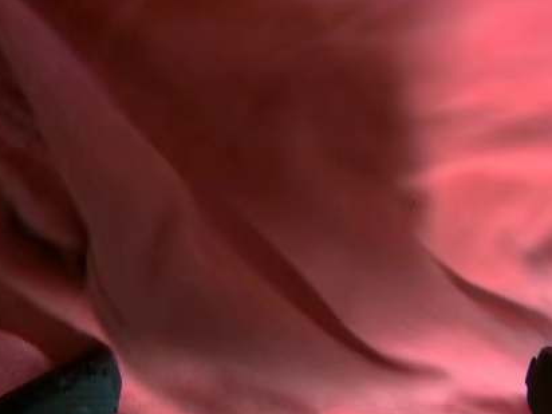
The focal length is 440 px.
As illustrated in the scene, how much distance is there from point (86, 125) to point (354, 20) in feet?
0.233

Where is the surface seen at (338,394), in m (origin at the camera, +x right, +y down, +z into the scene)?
(0.022, 0.065, 0.146)

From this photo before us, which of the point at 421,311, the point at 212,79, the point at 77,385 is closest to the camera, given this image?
the point at 77,385

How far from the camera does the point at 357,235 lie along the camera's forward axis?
0.132m

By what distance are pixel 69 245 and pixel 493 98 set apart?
0.135 metres

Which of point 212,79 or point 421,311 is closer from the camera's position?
point 212,79

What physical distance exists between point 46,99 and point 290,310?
0.265 feet

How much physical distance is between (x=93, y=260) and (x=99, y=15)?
0.051 m

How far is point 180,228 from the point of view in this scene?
10.9 cm

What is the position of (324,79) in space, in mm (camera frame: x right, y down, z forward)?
(13, -34, 117)

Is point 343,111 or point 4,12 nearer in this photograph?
point 4,12

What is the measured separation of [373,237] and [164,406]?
76mm

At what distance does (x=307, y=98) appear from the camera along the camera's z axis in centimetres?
11.6

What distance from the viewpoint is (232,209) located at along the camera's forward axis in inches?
4.52

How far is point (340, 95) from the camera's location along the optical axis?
11.9 cm

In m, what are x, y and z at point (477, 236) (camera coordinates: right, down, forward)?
(0.077, 0.011, 0.158)

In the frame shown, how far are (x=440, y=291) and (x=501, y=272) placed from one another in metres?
0.036

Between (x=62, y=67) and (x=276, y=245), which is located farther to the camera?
(x=276, y=245)

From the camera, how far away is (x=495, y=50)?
13.8 centimetres

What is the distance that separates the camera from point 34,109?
9.1cm

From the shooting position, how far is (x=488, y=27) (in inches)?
5.29

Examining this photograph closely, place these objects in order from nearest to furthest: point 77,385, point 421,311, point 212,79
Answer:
point 77,385 → point 212,79 → point 421,311

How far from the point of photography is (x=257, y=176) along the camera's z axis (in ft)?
0.381
